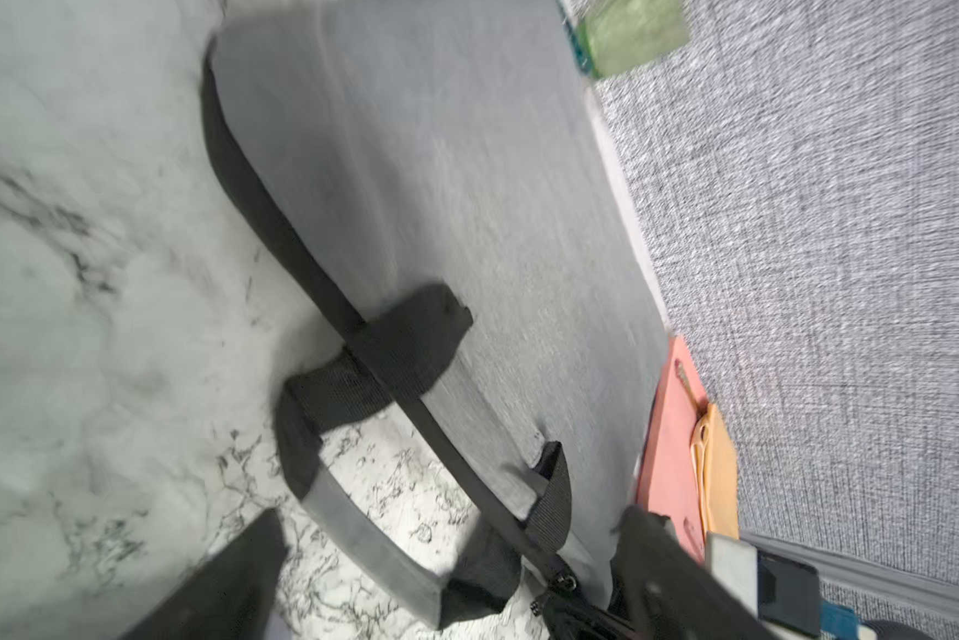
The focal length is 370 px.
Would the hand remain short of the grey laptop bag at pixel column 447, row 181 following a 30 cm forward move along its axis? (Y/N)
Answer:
N
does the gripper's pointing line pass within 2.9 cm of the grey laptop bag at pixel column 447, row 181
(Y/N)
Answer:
N
